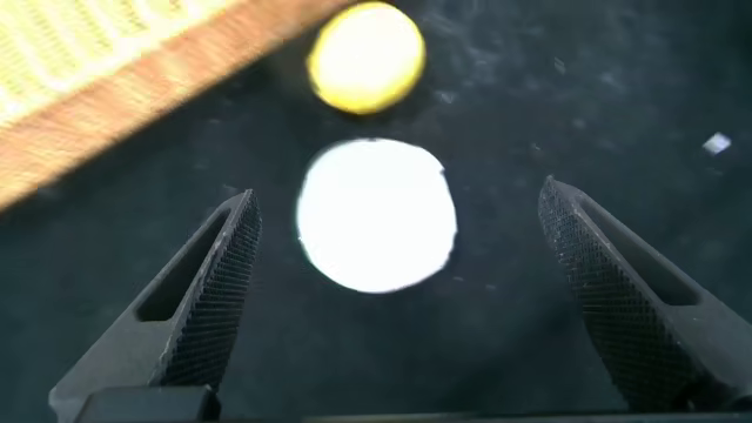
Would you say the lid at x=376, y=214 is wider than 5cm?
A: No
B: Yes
B: Yes
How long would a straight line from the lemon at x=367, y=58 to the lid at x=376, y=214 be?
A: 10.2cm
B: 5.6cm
A: 10.2cm
